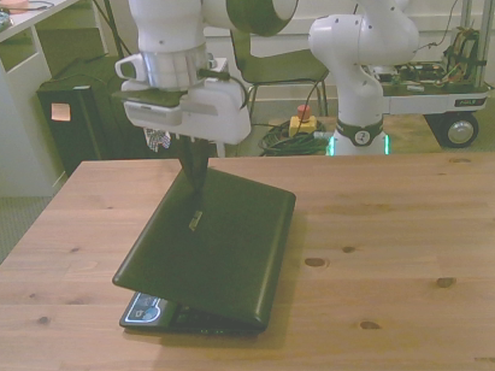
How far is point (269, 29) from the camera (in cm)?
60.3
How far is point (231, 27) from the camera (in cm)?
62.4
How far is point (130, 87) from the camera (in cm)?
67.0
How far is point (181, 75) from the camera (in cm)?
60.5
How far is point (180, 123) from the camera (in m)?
0.666
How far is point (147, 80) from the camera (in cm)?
62.1
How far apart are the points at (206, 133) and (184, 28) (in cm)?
14.0
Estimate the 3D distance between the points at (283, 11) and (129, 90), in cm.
25.1
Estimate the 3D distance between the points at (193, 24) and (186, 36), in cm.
1.8
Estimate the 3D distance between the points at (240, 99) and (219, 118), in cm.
3.9
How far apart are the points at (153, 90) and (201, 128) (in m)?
0.085
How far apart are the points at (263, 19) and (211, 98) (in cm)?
11.8
